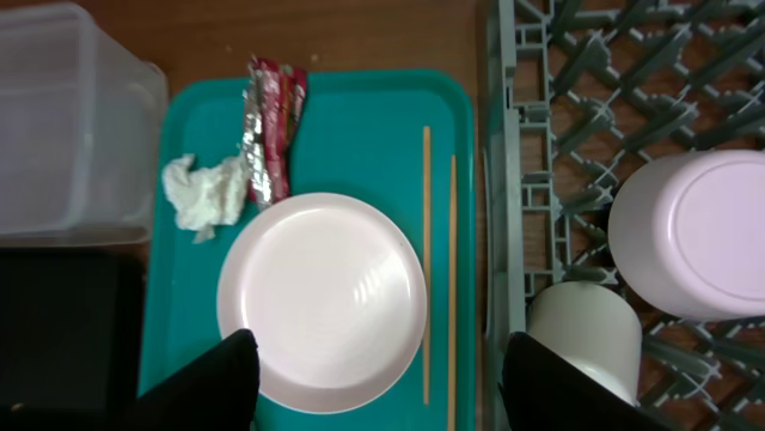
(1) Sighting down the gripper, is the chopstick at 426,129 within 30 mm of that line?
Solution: no
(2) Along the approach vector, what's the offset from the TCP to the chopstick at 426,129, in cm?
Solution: 28.2
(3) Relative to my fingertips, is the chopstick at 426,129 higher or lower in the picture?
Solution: higher
